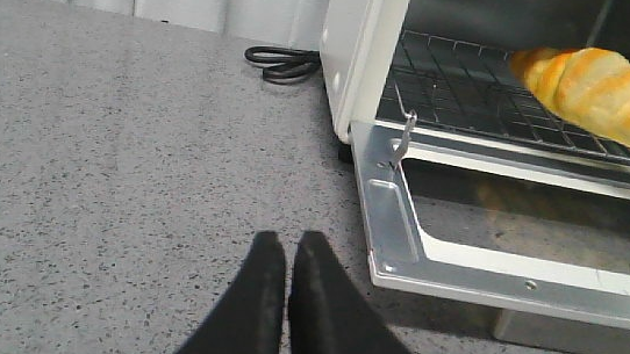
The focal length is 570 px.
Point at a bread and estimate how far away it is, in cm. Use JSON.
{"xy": [592, 87], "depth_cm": 39.2}
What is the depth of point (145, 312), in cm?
27.3
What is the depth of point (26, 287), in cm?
27.3
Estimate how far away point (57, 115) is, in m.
0.424
